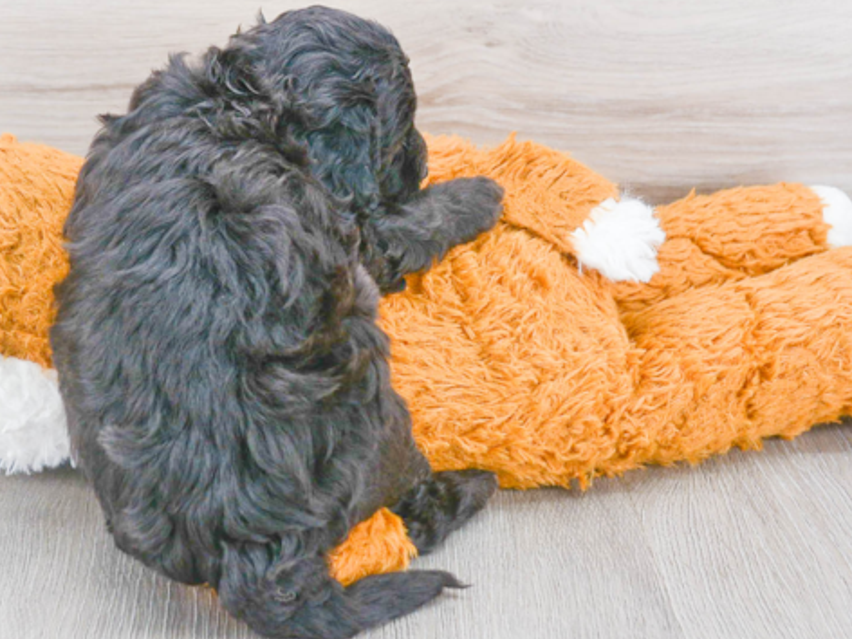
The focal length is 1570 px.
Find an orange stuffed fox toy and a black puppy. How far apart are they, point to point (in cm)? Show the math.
Orange stuffed fox toy: at (466, 333), depth ≈ 73.9 cm
Black puppy: at (262, 322), depth ≈ 63.3 cm
Gap across the image ≈ 10.0 cm
Depth gap = 73.9 - 63.3 = 10.6 cm
Total distance = sqrt(gap across the image^2 + depth gap^2) = sqrt(10.0^2 + 10.6^2) = 14.6 cm
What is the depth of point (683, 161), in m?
0.878
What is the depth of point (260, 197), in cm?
64.5
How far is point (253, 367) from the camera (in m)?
0.633
